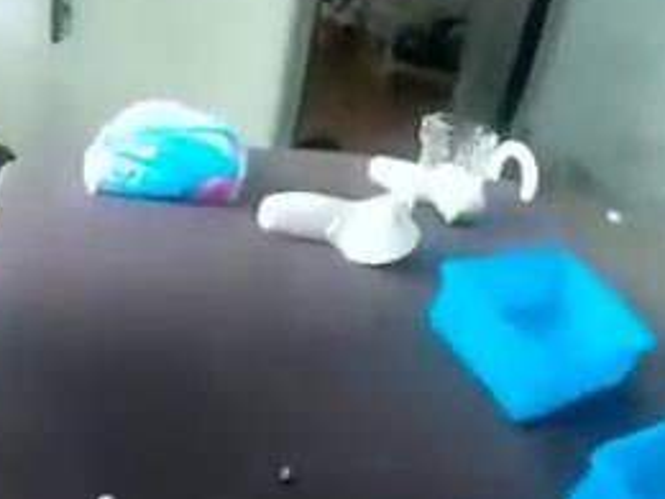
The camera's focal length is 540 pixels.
Point (610,88) lies at roughly 648 millimetres from the camera.
The z-distance from the camera to point (285,80) is 1652 millimetres.
The camera is separated from point (85,495) by 220 millimetres.
Between point (88,37) and point (72,490), the one more in the foreground is point (72,490).
Measured from the camera, point (244,474) is 255 millimetres away.
From where the picture was taken, point (131,21) is about 1439 millimetres away.
